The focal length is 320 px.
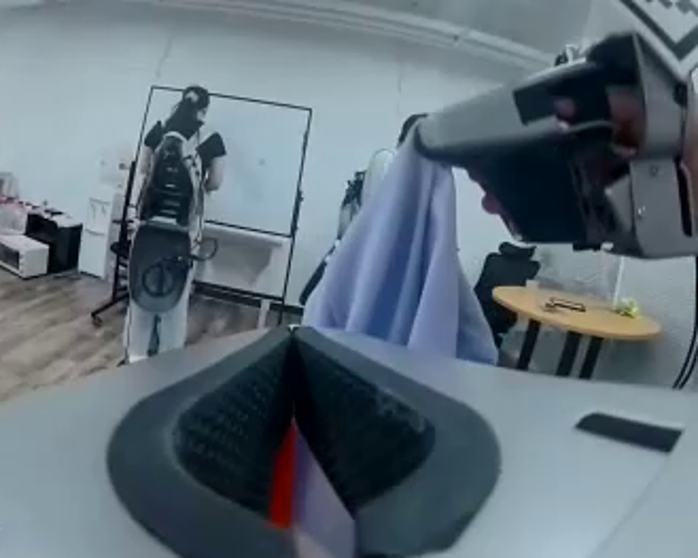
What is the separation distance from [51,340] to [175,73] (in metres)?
2.605

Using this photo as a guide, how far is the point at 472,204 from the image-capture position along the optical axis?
313.6 centimetres

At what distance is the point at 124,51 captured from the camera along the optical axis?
219.7 cm

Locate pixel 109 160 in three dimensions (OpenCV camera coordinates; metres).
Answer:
(-2.234, -0.997, 2.331)

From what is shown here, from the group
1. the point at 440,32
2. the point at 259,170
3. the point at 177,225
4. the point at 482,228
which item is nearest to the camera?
the point at 177,225

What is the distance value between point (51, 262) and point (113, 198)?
0.820 m

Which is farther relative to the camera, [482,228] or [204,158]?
[482,228]

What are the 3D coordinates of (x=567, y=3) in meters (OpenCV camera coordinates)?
(2.292, -2.392, 2.133)

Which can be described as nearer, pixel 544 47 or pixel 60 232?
pixel 60 232

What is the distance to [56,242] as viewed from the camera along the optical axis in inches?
83.93

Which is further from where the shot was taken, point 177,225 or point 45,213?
point 45,213

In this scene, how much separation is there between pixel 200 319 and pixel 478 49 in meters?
3.463

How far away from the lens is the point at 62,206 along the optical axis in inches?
95.88

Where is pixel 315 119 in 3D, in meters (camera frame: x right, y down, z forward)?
(-0.287, -1.470, 2.730)

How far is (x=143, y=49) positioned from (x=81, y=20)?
3.334 ft

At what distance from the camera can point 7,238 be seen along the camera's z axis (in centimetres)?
184.1

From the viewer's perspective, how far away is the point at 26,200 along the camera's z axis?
2.337 m

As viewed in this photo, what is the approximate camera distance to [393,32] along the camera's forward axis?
2.332 metres

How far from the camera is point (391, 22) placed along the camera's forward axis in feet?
7.204

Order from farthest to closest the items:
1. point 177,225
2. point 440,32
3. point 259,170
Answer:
point 440,32, point 259,170, point 177,225

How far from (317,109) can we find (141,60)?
193.9 cm

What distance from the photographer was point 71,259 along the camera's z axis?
2.371 metres

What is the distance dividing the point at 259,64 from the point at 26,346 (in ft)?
9.724
